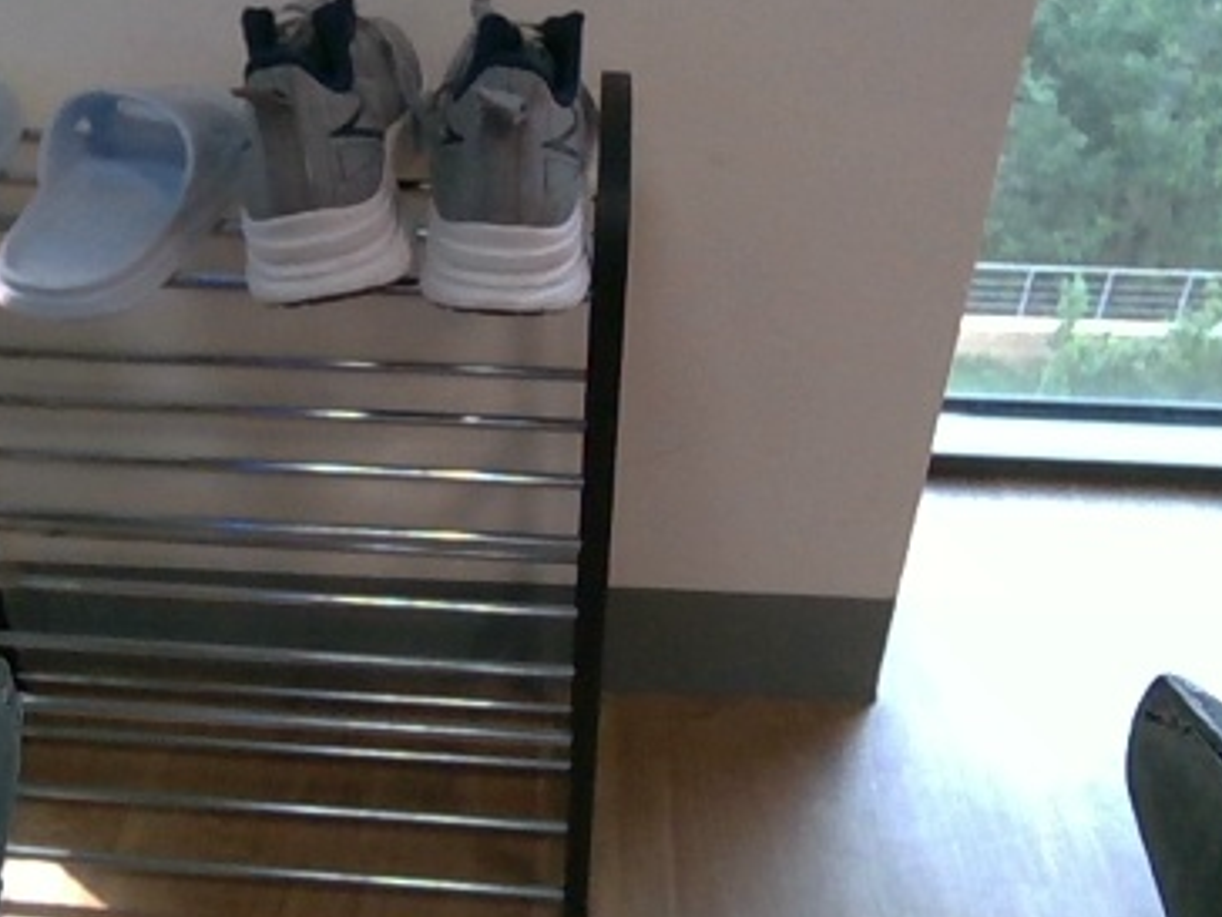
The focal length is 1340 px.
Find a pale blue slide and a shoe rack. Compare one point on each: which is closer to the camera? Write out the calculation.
Pale blue slide: pixel (142, 166), depth: about 69.4 cm
Shoe rack: pixel (381, 663), depth: about 106.3 cm
Comparison: 69.4 < 106.3
Answer: pale blue slide
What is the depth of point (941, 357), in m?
0.89
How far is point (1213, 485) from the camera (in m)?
1.36
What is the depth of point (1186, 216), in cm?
120.0
